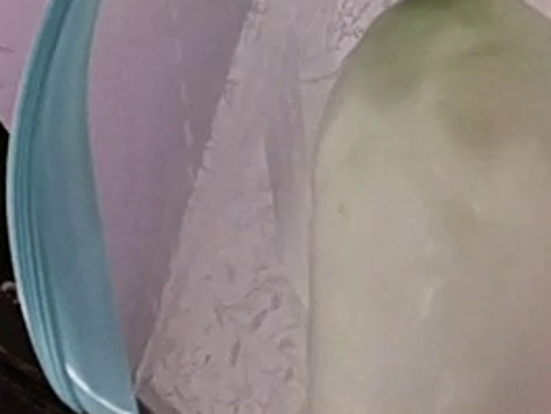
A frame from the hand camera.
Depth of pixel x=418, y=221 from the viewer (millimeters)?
I'd estimate 83 millimeters.
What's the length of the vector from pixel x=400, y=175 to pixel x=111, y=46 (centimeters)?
Best guess: 59.8 centimeters.
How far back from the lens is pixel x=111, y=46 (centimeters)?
Close to 64.1 centimeters.
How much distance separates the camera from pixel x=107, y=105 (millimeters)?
That's 652 millimeters.
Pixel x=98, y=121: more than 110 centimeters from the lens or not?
nope
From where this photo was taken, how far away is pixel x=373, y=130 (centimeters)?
Maybe 8.8 centimeters.
